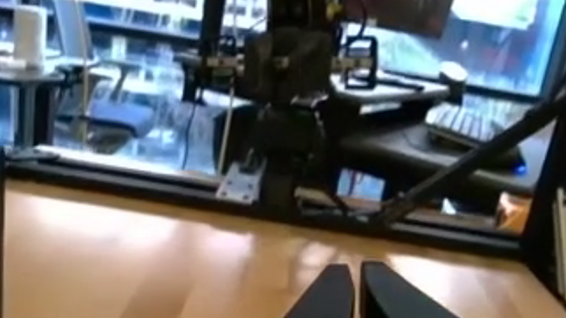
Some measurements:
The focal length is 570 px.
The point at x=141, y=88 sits 346.7 cm from the camera.
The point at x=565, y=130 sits 72.6 cm from the camera.
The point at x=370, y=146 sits 103.6 cm from the camera.
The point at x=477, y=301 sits 62.1 cm from the camera.
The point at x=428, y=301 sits 8.4 cm from the camera.
